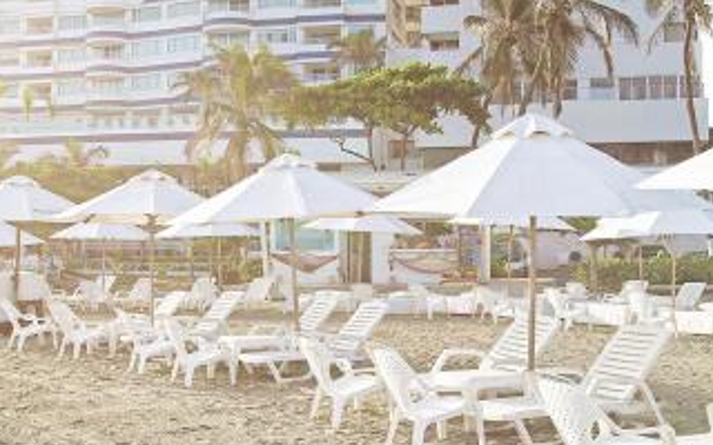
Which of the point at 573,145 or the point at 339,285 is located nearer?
the point at 573,145

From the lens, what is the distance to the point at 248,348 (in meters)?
12.8

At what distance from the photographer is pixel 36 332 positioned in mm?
16412

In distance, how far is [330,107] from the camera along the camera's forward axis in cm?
4098

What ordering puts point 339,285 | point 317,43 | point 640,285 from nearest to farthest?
point 640,285
point 339,285
point 317,43

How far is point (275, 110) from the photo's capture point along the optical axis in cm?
4160

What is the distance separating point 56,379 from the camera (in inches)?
501

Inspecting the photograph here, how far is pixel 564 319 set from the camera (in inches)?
741

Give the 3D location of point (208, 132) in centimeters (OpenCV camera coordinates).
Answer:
(-589, -360, 4072)

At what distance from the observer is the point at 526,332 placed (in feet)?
32.0

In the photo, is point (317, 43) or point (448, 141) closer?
point (448, 141)

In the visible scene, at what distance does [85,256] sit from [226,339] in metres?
39.0

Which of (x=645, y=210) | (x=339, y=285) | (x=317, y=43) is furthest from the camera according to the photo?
(x=317, y=43)

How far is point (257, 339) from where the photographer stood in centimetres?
1258

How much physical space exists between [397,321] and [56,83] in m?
62.8

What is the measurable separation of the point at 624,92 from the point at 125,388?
152 feet

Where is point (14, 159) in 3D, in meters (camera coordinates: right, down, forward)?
(-24.20, -4.50, 73.05)

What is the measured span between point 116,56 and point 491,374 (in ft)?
233

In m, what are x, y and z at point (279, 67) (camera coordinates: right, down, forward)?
(-3.06, -6.22, 40.85)

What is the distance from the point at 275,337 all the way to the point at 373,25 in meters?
55.0

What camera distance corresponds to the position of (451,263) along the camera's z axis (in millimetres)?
32347

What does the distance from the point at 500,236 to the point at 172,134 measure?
35.3 meters

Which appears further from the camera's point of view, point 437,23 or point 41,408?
point 437,23
